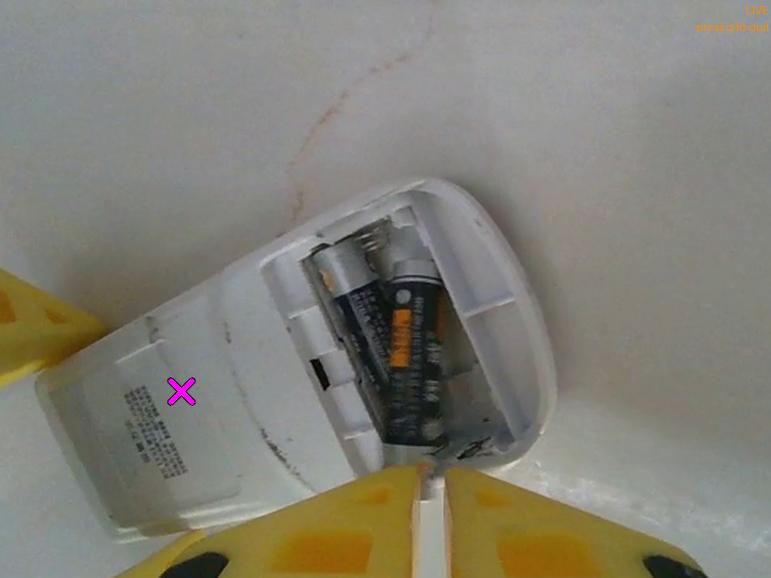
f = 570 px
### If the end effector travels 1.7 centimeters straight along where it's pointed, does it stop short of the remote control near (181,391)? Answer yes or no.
Yes.

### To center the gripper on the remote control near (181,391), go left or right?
Left.

